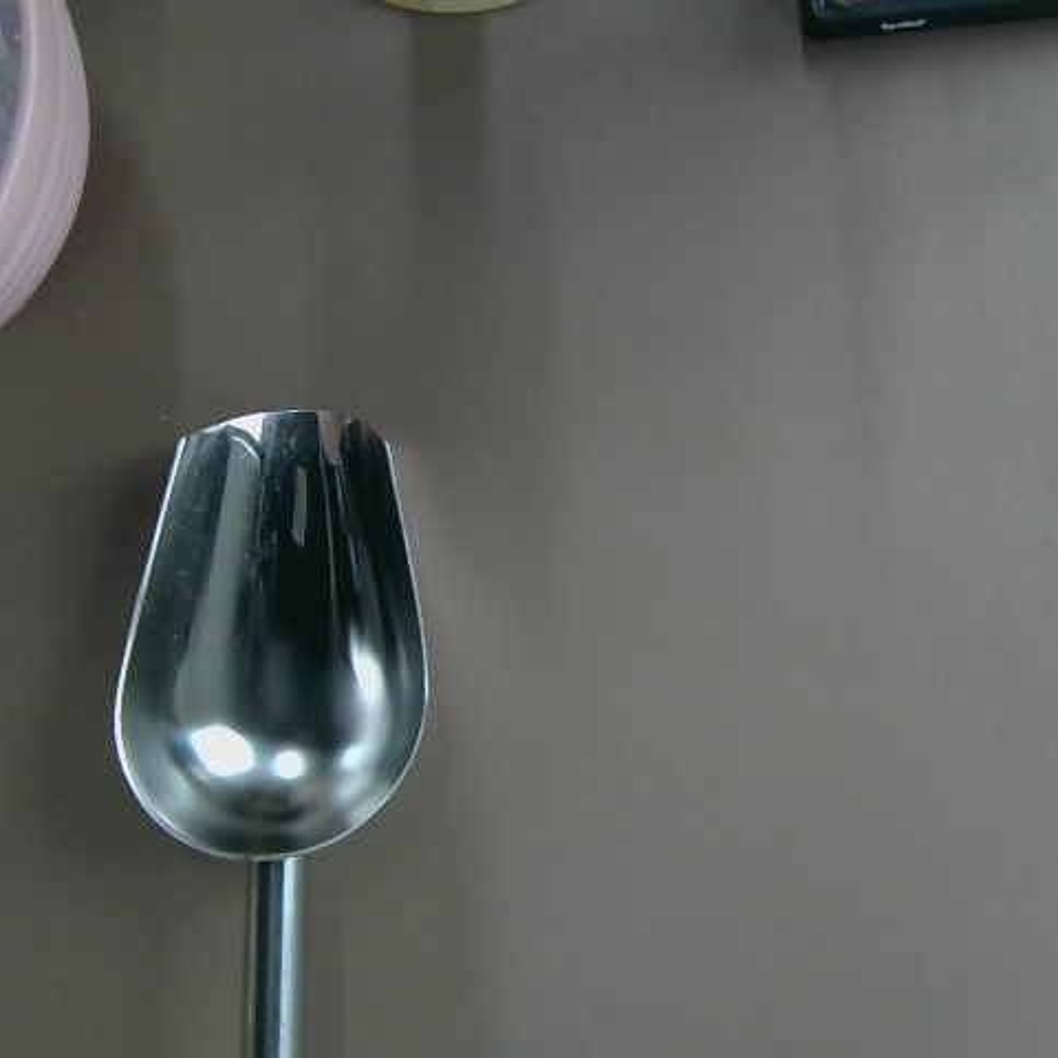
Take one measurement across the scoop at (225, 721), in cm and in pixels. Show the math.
Real span ≈ 9.3 cm
Opposite edges: (118, 700), (410, 758)
Span in pixels = √((410 − 118)² + (758 − 700)²) = 298 px
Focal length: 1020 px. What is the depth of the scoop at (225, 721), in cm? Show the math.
Distance = focal length × real span ÷ span in pixels = 1020 × 9.3 ÷ 298 = 31.8 cm
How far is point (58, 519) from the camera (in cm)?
35.6
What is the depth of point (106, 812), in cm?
35.9
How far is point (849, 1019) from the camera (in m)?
0.374
